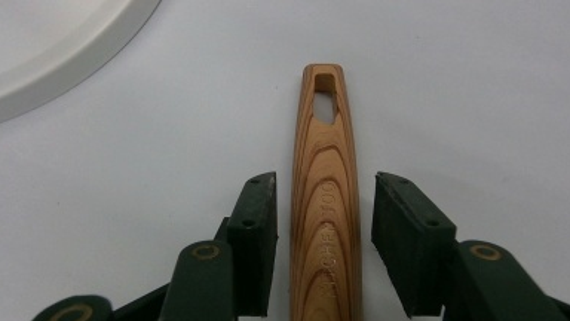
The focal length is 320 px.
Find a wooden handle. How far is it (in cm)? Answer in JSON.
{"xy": [324, 216], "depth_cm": 10.6}
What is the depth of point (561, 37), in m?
0.142
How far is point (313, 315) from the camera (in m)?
0.097
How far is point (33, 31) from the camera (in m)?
0.136
